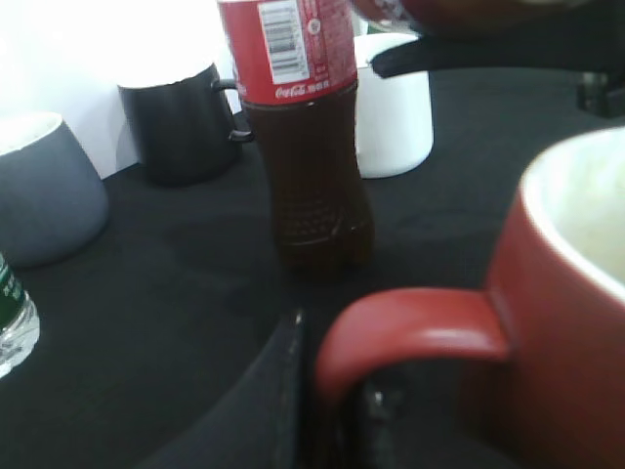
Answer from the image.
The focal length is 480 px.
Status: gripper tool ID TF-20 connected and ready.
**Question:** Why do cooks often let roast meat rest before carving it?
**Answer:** Resting helps the meat hold on to its juices when it is cut.

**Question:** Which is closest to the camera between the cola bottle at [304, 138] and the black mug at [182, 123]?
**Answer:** The cola bottle.

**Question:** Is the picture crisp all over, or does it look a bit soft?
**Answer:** It looks a bit soft, especially in the parts closest to the camera.

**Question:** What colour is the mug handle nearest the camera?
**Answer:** Red

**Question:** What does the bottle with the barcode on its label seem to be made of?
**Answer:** It seems to be made of clear plastic.

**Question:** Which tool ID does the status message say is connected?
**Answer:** TF-20

